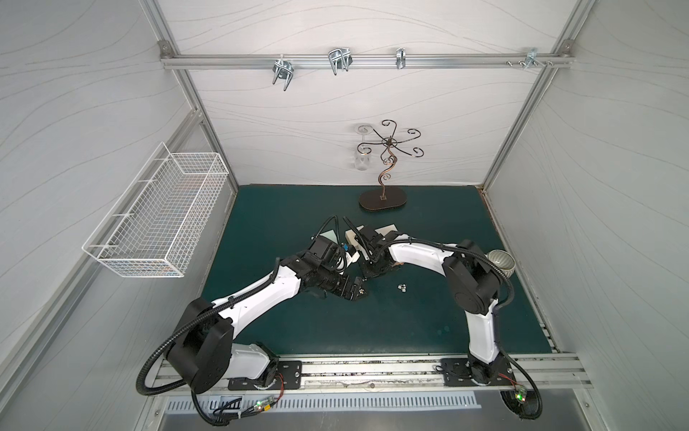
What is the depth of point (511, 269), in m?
0.887
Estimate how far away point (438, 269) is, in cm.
56.6
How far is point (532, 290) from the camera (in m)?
0.974
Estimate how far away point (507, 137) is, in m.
1.073
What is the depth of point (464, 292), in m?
0.522
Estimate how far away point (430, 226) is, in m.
1.111
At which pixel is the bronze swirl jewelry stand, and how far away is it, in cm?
(390, 152), 98.8 cm
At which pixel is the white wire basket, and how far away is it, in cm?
(186, 198), 76.0 cm
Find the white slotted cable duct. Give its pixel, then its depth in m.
(459, 401), 0.717 m
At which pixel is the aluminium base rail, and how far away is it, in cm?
(520, 371), 72.6 cm
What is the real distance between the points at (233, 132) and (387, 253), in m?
0.783
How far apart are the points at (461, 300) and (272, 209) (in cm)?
85.9
